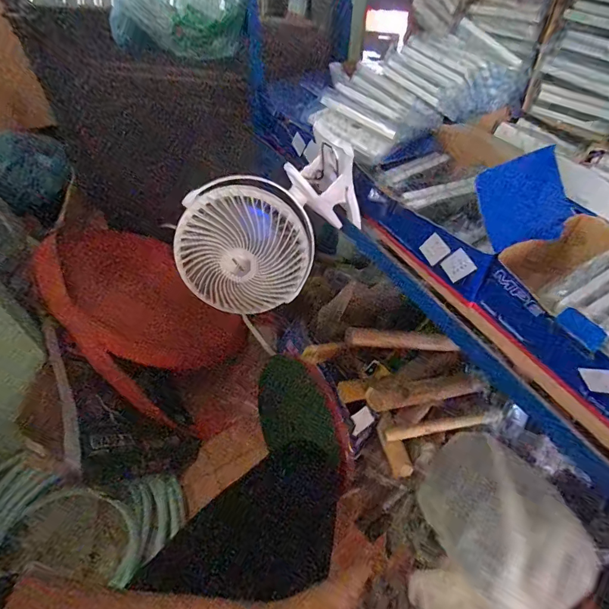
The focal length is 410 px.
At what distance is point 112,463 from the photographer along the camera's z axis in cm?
100.2

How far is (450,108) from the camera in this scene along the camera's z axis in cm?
60.5

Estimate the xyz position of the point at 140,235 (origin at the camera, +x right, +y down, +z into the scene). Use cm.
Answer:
(-38.3, -16.2, 95.2)

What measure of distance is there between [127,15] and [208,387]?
0.87m

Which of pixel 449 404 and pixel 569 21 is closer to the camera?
pixel 569 21

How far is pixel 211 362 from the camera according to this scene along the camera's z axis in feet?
3.78

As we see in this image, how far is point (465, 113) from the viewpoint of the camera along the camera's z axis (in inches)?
24.75

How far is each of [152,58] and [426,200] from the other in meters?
0.44

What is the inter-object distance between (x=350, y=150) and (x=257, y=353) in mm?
803

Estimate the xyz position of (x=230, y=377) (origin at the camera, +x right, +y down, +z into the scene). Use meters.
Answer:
(-0.214, 0.210, 1.172)

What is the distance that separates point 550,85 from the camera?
60.4cm

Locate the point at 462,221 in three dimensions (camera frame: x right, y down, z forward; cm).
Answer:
(20.4, -10.7, 52.5)

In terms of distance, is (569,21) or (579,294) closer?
(579,294)

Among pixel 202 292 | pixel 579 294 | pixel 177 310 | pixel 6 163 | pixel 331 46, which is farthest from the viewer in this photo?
pixel 6 163

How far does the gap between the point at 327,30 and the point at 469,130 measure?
47.3 centimetres

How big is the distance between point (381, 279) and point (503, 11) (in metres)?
0.53

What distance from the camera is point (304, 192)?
54.7 centimetres

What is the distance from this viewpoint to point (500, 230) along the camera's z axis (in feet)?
1.39

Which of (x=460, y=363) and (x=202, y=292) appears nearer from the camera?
(x=202, y=292)

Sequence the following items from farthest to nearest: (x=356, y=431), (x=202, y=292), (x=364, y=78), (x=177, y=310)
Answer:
(x=177, y=310)
(x=356, y=431)
(x=364, y=78)
(x=202, y=292)

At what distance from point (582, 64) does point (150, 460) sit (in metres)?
1.18

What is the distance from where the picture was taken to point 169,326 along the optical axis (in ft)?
3.54

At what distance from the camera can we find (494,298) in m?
0.45
